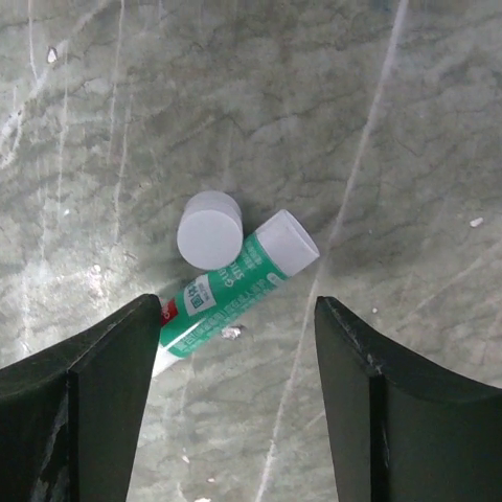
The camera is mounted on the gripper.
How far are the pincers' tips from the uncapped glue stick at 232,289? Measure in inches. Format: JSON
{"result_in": 0.3}
